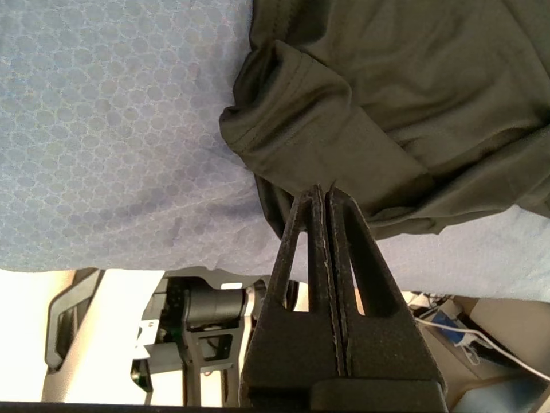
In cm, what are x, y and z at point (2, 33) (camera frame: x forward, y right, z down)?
(15.0, -10.7, -6.8)

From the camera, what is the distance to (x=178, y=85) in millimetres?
184

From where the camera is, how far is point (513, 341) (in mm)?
1211

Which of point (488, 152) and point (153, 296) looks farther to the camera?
point (153, 296)

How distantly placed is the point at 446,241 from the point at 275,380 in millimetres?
350

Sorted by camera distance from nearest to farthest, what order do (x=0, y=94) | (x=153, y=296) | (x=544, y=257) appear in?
(x=0, y=94)
(x=544, y=257)
(x=153, y=296)

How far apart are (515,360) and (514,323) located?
123 mm

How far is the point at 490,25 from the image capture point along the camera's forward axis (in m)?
0.234

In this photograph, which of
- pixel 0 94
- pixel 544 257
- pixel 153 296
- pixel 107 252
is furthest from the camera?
pixel 153 296

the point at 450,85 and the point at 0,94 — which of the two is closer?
the point at 0,94

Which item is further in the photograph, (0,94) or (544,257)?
(544,257)

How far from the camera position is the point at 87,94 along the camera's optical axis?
17.1 centimetres

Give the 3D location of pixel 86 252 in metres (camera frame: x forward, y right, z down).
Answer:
(0.227, -0.113, 0.028)

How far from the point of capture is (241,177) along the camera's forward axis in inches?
8.63

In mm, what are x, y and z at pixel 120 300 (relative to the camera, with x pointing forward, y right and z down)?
(638, -262, 160)

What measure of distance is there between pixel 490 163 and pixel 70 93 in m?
0.273

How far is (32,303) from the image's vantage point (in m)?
0.611

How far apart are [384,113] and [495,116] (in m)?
0.100

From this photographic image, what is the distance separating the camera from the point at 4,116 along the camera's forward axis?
16.6 centimetres

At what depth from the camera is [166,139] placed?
195 millimetres

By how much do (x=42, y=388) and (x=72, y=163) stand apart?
2.190ft

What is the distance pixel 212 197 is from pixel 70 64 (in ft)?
0.306

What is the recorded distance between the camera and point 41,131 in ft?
0.569
